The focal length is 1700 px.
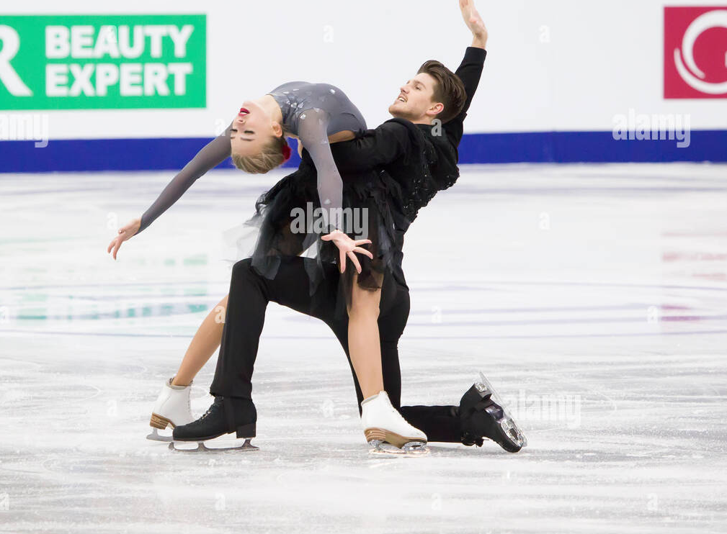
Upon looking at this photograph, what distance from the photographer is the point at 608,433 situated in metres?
5.08

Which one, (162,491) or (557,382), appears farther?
(557,382)

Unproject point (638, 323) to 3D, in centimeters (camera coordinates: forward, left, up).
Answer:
(703, -114, -23)

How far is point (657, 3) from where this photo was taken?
13826 mm

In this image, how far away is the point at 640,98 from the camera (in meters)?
13.9

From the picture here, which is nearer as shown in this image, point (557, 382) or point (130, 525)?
point (130, 525)

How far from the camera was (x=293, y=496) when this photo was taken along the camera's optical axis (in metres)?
4.29

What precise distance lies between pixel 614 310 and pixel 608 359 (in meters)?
1.07

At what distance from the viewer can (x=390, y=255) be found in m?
4.82

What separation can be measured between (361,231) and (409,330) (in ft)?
7.10

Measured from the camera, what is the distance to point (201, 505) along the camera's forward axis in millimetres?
4196

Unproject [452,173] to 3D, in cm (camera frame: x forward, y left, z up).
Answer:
(506, -27, 28)

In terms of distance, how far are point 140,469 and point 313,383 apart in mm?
1289

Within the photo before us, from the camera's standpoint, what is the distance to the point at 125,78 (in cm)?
1303

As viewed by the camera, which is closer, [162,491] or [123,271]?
[162,491]

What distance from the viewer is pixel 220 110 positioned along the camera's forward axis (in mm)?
13347

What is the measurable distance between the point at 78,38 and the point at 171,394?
27.6 ft

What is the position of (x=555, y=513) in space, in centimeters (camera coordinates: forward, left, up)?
(414, -47, -60)

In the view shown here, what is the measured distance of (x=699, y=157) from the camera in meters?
14.2

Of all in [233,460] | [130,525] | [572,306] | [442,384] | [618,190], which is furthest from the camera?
[618,190]

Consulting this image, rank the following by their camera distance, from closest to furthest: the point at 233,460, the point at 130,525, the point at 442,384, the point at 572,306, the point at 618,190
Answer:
1. the point at 130,525
2. the point at 233,460
3. the point at 442,384
4. the point at 572,306
5. the point at 618,190

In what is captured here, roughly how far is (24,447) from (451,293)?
322cm

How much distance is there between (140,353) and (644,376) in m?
1.87
